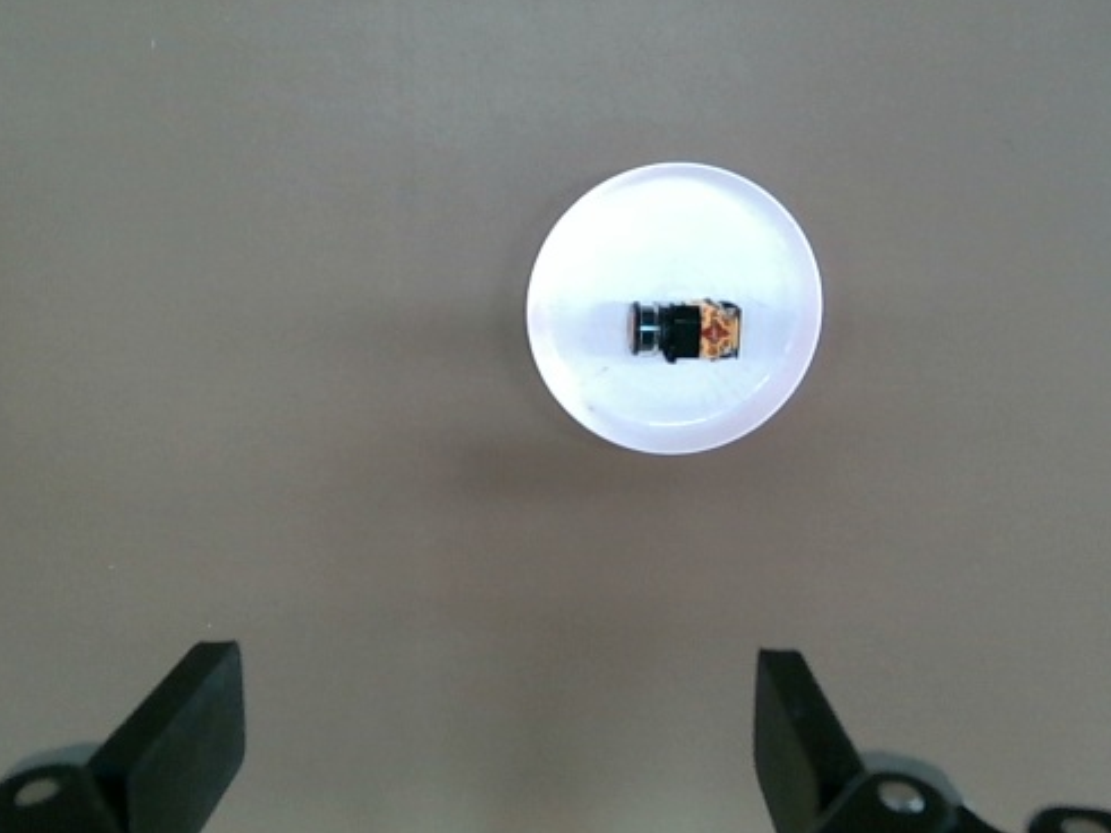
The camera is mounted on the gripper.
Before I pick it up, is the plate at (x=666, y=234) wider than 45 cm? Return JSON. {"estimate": false}
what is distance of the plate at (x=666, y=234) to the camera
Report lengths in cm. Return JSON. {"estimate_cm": 55.1}
